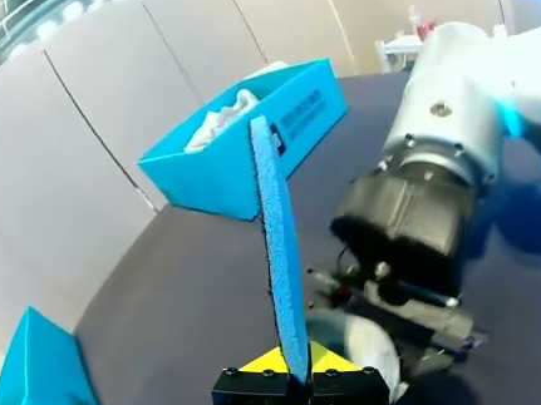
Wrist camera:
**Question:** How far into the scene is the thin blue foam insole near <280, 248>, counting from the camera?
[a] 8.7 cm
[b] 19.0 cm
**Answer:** a

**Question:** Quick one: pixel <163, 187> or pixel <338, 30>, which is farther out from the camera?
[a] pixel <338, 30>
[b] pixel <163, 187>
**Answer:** a

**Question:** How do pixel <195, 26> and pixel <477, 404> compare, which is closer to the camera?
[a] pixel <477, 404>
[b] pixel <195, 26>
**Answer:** a

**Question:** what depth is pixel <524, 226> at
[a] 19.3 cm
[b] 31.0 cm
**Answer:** a

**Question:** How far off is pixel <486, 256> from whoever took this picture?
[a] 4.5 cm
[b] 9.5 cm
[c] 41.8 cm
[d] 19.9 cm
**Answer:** d

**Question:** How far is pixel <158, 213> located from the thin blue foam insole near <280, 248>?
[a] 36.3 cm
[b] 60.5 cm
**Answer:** b

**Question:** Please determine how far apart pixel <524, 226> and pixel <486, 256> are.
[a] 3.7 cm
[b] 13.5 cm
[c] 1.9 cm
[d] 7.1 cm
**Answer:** d

